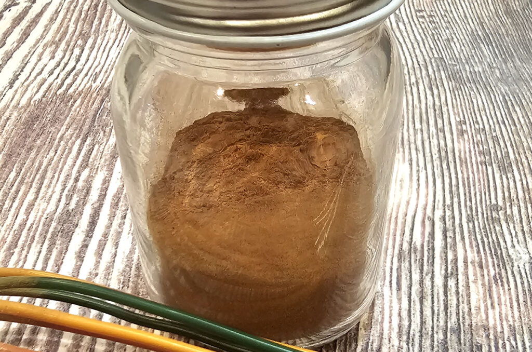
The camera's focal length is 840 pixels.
**Question:** What does the jar neck measure lengthwise? Round it.
**Answer:** 0.05 meters.

**Question:** Can you tell whether the jar body is broader than 0.04 meters? Write 1 for yes and 0 for no.
**Answer:** 1

